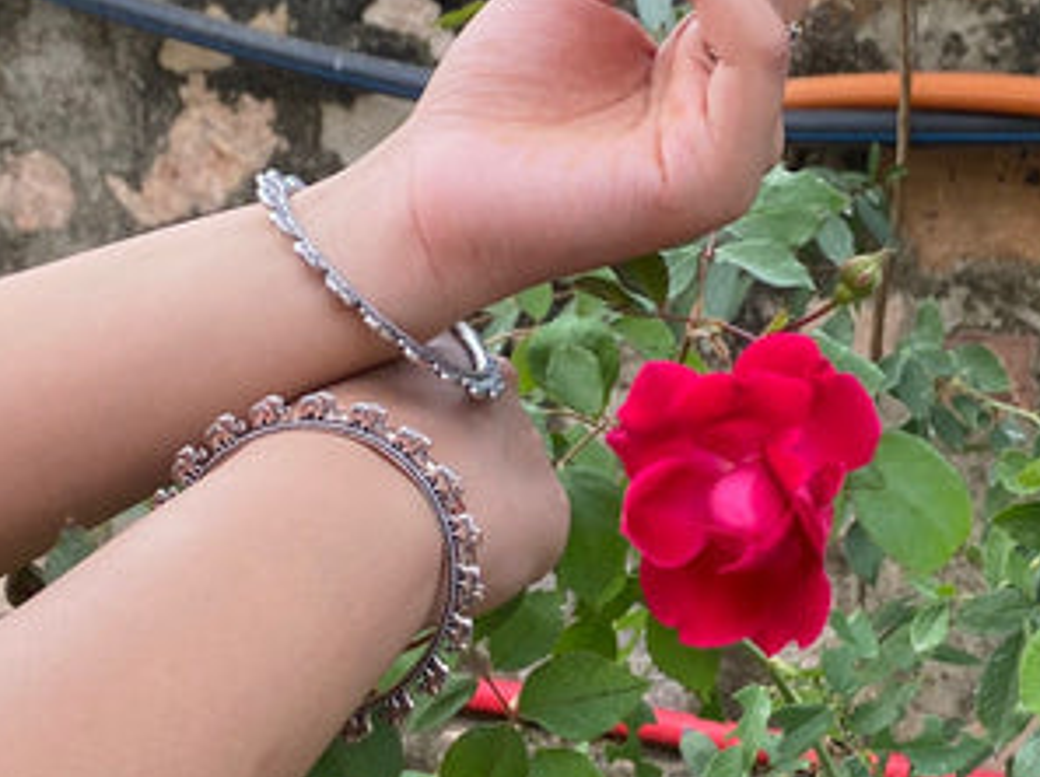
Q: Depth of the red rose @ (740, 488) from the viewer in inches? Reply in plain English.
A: The distance between the lens and the red rose @ (740, 488) is 25.9 inches.
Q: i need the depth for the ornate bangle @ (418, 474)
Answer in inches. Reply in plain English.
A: From the lens, the ornate bangle @ (418, 474) is about 25.2 inches away.
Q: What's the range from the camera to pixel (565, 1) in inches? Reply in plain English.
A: Seen from the camera, pixel (565, 1) lies at a depth of 27.1 inches.
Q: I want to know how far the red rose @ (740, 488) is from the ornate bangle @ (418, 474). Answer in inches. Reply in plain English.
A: A straight line from the red rose @ (740, 488) to the ornate bangle @ (418, 474) would be 2.7 inches long.
